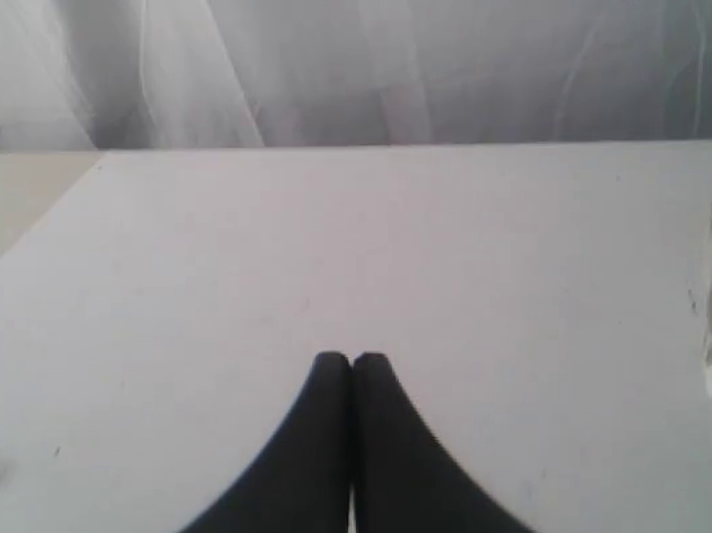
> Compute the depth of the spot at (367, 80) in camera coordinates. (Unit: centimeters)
84 centimeters
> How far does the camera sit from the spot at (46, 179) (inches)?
34 inches
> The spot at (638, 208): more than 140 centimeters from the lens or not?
nope
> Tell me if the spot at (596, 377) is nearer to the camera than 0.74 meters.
yep
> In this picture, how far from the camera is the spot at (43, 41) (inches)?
35 inches
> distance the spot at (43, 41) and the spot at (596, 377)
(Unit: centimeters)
83 centimeters
